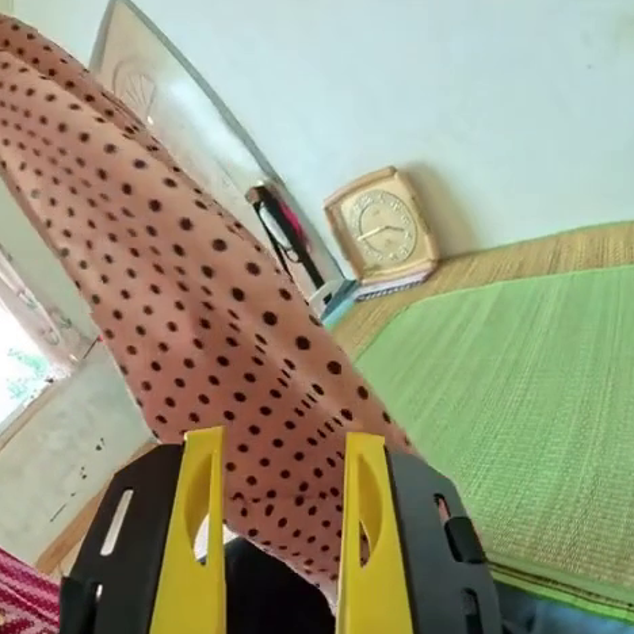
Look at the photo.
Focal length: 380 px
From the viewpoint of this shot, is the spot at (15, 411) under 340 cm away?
yes
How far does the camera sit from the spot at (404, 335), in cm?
approximately 102.4 cm
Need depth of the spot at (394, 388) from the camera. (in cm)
approximately 82.4 cm
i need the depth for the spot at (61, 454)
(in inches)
approximately 94.9 in
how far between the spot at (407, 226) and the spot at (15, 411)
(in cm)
approximately 299.7 cm
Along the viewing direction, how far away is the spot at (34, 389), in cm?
approximately 248.0 cm
